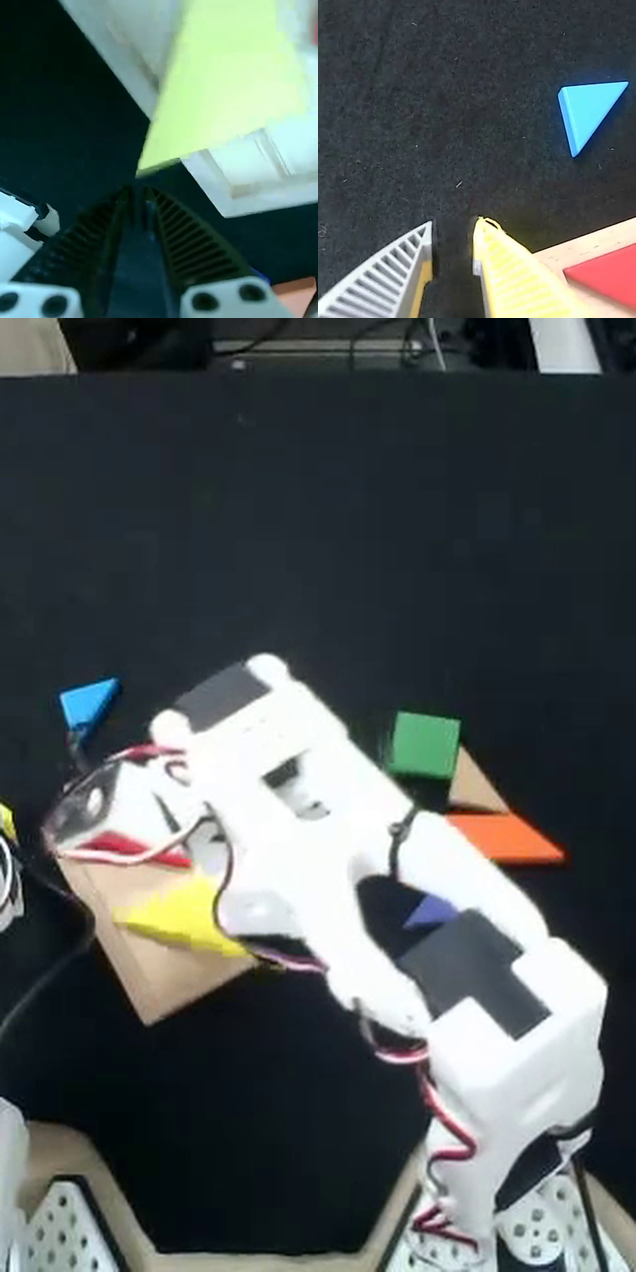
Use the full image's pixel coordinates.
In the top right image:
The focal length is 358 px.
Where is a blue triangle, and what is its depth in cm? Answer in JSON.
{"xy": [589, 112], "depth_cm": 16.6}
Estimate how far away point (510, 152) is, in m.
0.169
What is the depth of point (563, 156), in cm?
16.9
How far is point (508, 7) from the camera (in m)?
0.195
